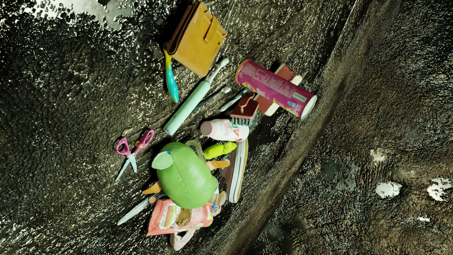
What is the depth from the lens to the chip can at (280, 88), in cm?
84.5
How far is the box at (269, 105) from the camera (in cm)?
105.5
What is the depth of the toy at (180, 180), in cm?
79.5
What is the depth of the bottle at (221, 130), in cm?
92.2
